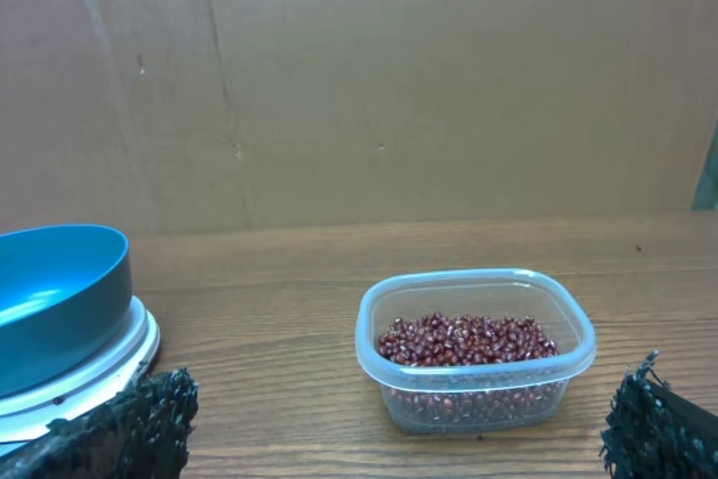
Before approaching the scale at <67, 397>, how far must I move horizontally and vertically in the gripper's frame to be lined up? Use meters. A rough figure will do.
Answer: Aligning the claw with the scale at <67, 397> in the tool frame takes 0.24 meters left and 0.16 meters down.
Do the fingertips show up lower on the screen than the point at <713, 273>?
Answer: Yes.
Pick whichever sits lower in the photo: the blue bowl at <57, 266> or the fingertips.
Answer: The fingertips are lower in the photo.
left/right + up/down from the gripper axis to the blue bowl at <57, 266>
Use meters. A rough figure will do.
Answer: The gripper should go 0.32 meters left and 0.11 meters down.
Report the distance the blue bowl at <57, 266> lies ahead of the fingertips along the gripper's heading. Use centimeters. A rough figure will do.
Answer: Approx. 26 centimeters.
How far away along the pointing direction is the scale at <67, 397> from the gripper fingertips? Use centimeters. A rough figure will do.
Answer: Something like 16 centimeters.
